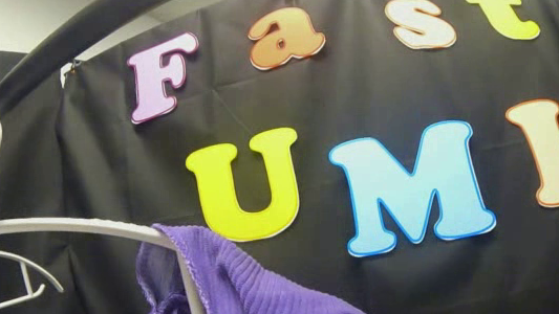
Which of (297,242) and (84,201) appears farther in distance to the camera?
(84,201)

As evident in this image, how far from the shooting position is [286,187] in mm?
861

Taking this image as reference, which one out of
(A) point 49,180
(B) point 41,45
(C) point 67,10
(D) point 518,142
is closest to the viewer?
(B) point 41,45

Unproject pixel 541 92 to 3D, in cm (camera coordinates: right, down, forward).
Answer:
(71.4, -25.3, 70.6)

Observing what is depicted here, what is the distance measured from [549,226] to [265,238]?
73.0 cm

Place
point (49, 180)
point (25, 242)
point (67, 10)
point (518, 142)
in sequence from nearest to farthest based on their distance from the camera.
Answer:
point (518, 142), point (25, 242), point (49, 180), point (67, 10)

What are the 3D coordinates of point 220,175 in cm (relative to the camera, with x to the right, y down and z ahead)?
(-16.4, 5.6, 93.1)

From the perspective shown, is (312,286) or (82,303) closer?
(312,286)

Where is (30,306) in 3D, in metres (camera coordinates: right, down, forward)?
(-0.764, 0.463, 0.711)

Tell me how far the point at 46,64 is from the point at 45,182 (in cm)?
111.7

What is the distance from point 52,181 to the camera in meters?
1.003

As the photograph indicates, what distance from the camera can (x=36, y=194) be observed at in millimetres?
926

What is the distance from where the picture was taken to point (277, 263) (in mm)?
792

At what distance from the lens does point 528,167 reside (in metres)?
0.662

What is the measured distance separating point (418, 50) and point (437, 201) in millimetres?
484

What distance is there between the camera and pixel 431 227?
27.31 inches

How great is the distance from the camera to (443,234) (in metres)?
0.678

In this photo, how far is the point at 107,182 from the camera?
0.995 metres

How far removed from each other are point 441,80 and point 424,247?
19.54 inches

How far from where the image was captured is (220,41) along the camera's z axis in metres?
1.066

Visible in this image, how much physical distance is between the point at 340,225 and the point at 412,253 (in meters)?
0.189

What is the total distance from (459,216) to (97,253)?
3.390ft

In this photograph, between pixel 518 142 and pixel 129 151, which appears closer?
pixel 518 142
